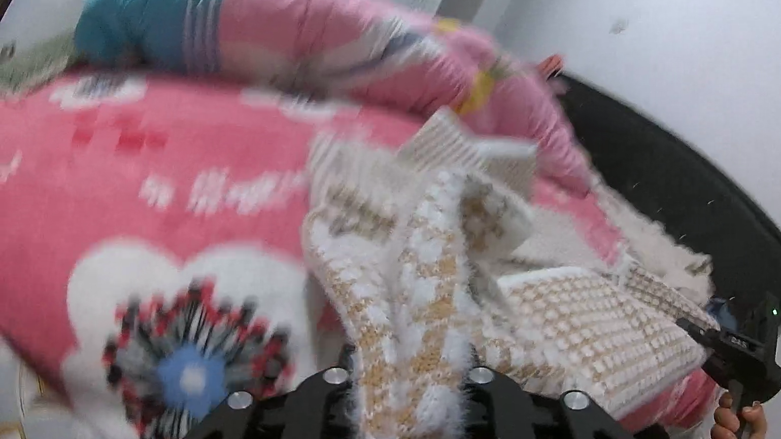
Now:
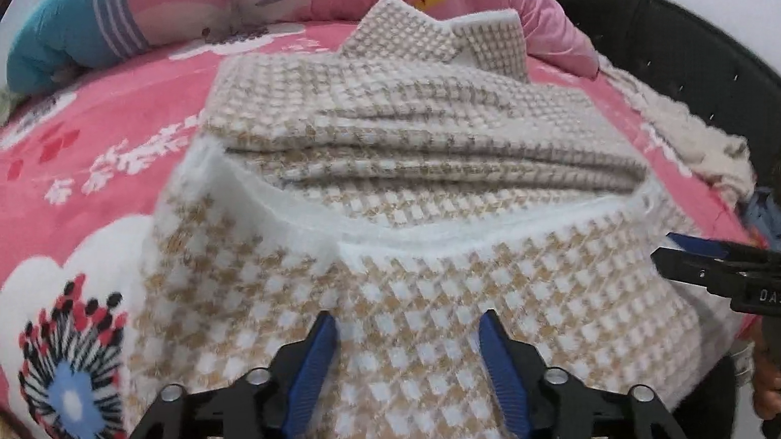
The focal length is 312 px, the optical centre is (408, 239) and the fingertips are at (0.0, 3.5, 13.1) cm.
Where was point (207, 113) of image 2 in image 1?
[317, 186]
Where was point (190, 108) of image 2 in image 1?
[284, 169]
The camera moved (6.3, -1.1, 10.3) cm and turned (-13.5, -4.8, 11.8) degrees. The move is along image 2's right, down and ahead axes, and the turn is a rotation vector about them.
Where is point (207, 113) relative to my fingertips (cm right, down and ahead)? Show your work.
Same point in image 1: (317, 186)
Lens distortion: too large to triangulate
Depth ≈ 14.4 cm
Right of the camera ≈ -11.8 cm
Down from the camera ≈ -7.4 cm
From the fingertips = (right, down, depth) − fingertips = (-11.8, -7.4, 14.4) − (0.0, 3.5, 13.1) = (-11.8, -10.9, 1.3) cm
Between the fingers? no
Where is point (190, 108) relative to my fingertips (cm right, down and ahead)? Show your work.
Same point in image 1: (284, 169)
Lens distortion: too large to triangulate
Depth ≈ 21.7 cm
Right of the camera ≈ -20.1 cm
Down from the camera ≈ -12.1 cm
From the fingertips = (right, down, depth) − fingertips = (-20.1, -12.1, 21.7) − (0.0, 3.5, 13.1) = (-20.1, -15.6, 8.6) cm
Between the fingers? no
